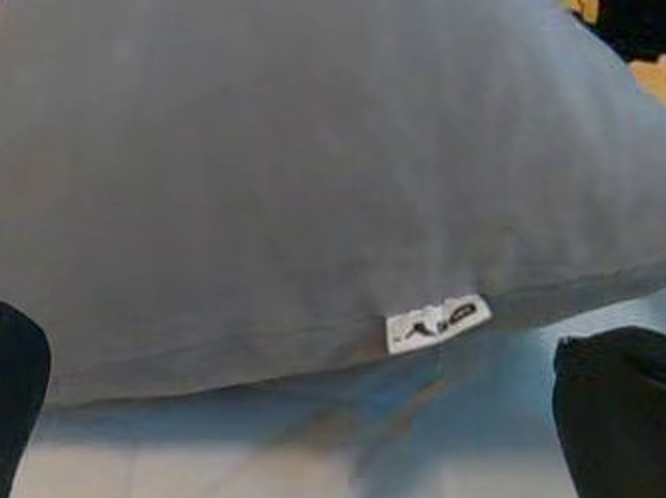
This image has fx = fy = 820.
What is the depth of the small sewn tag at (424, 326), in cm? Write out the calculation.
True size ≈ 3.0 cm
Edges: (387, 338), (488, 308)
Size in pixels = √((488 - 387)² + (338 - 308)²) = 105 px
Distance = focal length · true size / size in pixels = 820 · 3.0 / 105 = 23.4 cm
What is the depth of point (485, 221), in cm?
23.1
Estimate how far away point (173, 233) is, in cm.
23.8
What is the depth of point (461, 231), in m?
0.231
